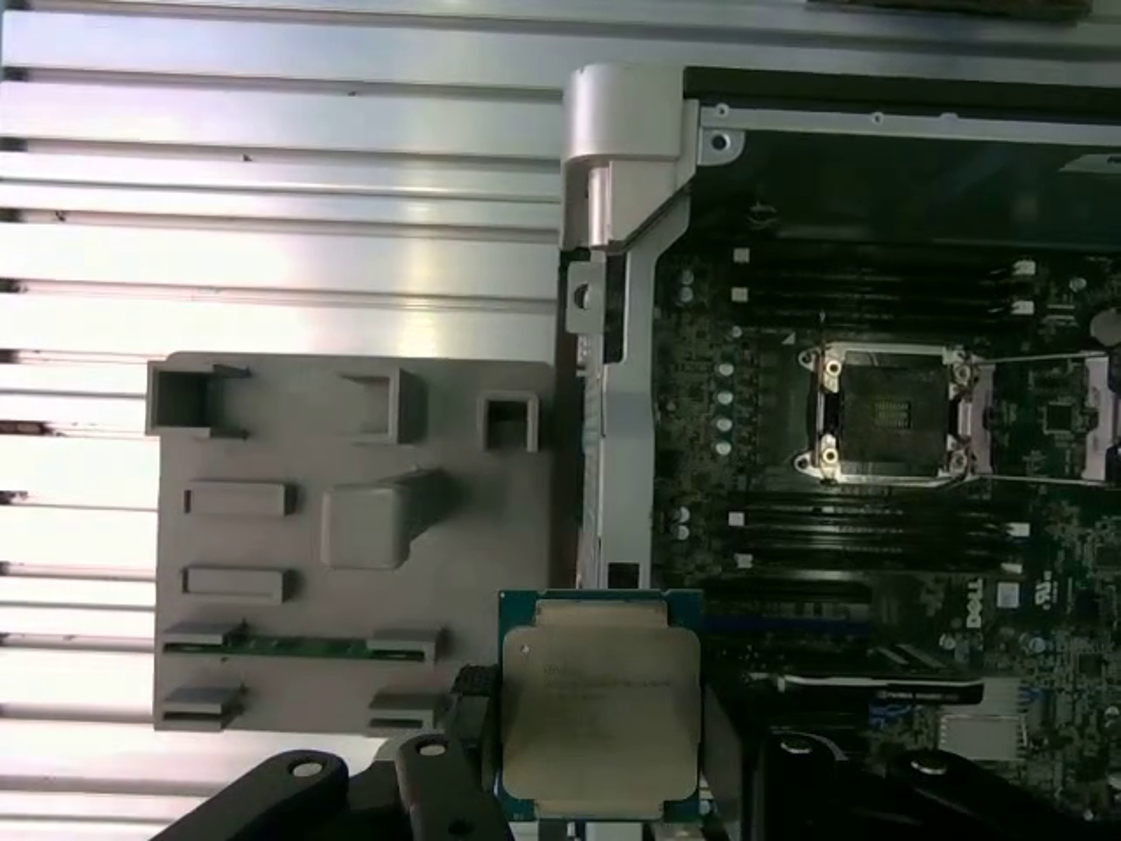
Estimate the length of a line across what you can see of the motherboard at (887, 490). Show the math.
True size ≈ 27.3 cm
Edge pixels: (887, 247), (887, 752)
Size in the image = 752 - 247 = 505 px
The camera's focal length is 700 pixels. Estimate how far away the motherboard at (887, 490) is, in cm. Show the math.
Distance from the camera = focal length · true size / size in the image = 700 · 27.3 / 505 = 37.8 cm
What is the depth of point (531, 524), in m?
0.381
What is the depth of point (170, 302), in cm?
38.5
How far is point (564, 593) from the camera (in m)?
0.154
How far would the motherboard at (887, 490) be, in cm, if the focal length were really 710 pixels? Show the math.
Distance from the camera = focal length · true size / size in the image = 710 · 27.3 / 505 = 38.4 cm
